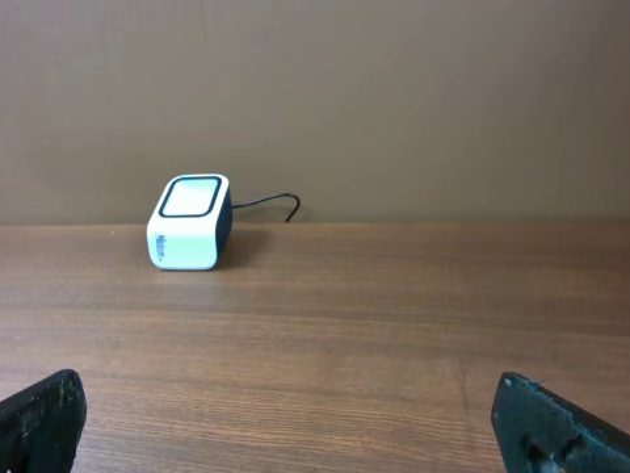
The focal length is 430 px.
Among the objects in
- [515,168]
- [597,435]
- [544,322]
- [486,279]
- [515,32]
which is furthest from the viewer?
[515,168]

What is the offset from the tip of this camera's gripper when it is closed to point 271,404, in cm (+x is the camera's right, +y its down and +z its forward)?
(-2.8, 9.5, 23.3)

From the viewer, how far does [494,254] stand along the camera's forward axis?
527mm

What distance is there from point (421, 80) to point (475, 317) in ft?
1.022

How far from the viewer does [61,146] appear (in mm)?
644

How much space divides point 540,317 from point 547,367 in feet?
0.229

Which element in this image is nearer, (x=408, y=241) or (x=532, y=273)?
(x=532, y=273)

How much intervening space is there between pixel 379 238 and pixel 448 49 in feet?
0.826

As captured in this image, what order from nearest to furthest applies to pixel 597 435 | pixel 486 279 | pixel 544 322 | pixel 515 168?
pixel 597 435
pixel 544 322
pixel 486 279
pixel 515 168

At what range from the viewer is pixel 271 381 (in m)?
0.350

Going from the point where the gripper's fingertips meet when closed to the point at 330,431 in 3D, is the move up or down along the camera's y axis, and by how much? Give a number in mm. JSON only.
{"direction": "down", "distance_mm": 104}

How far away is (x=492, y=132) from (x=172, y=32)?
44.8 centimetres

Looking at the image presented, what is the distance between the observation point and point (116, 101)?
0.605 metres

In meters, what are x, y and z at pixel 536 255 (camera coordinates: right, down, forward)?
(0.261, 0.022, 0.519)

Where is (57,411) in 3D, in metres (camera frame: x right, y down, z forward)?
(-0.051, 0.035, 0.081)

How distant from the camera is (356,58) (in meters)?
0.551

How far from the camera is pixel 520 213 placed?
62.2cm

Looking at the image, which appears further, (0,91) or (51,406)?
(0,91)

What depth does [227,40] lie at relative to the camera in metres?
0.556

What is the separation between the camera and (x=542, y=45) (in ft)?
1.727

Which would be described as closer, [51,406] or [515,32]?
[51,406]

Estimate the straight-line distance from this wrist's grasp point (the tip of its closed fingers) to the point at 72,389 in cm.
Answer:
4.6

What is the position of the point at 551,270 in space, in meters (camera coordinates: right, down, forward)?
(0.262, 0.037, 0.487)

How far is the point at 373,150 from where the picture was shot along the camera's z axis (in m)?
0.602

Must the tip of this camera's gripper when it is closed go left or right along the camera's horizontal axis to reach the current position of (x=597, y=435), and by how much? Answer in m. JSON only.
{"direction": "right", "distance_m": 0.050}

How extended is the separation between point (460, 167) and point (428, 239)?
0.117 m

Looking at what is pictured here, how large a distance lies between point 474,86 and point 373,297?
0.308 m
